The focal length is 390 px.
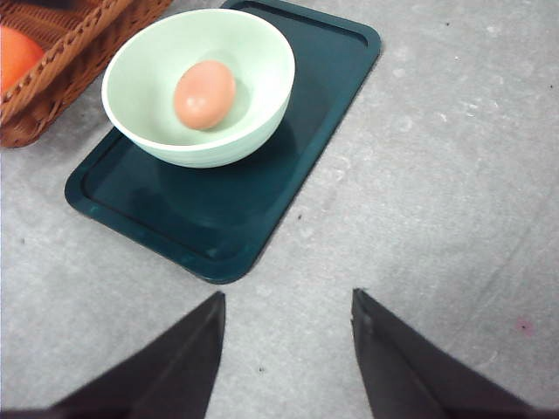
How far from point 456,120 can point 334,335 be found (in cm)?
19.8

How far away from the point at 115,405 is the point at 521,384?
24.2cm

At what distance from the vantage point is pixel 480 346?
0.791 feet

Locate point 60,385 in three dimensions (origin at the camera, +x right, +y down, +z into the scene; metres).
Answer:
(-0.140, 0.109, 0.244)

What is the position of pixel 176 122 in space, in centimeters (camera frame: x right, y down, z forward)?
(-8.7, -6.8, 31.2)

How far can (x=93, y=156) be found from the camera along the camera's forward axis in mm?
318

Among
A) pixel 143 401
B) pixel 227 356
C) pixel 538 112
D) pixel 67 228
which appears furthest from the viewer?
pixel 538 112

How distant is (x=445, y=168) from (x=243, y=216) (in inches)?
6.14

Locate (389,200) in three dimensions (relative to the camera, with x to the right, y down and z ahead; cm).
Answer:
(7.5, -0.6, 29.0)

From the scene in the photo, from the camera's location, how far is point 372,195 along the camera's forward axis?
0.29 meters

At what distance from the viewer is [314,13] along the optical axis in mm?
377

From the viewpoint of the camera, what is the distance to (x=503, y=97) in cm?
32.6

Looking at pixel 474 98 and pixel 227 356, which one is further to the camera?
pixel 474 98

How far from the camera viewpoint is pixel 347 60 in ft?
1.15

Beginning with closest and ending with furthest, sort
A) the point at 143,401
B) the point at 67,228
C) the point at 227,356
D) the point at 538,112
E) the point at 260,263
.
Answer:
1. the point at 143,401
2. the point at 227,356
3. the point at 260,263
4. the point at 67,228
5. the point at 538,112

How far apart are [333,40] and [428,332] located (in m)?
0.26

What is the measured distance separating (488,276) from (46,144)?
1.163ft

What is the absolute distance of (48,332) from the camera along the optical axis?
260 mm

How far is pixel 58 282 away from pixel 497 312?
292mm

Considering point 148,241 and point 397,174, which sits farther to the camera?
point 397,174

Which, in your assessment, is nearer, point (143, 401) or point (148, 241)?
point (143, 401)

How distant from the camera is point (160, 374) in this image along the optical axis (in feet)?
0.25

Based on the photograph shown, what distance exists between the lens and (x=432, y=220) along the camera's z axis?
281 mm
